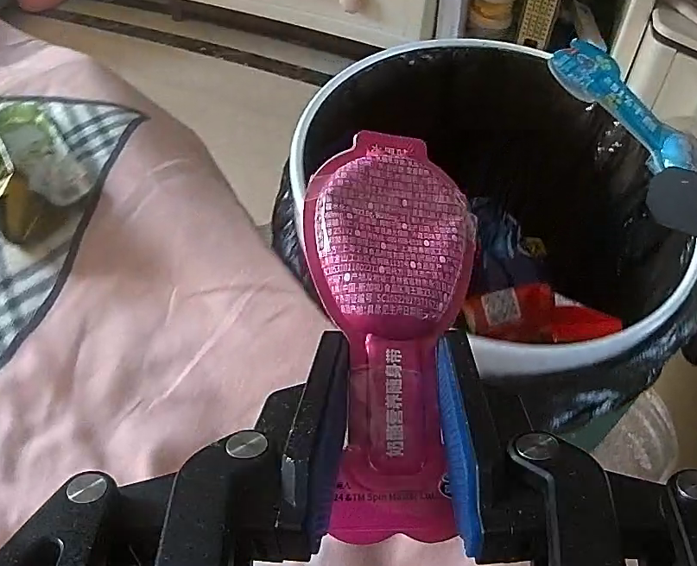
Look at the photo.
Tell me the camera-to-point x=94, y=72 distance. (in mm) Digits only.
302
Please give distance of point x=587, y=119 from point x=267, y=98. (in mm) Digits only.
871
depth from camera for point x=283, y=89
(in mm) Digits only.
1061
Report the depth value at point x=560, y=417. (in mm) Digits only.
200
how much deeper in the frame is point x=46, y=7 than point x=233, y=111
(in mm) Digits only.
230
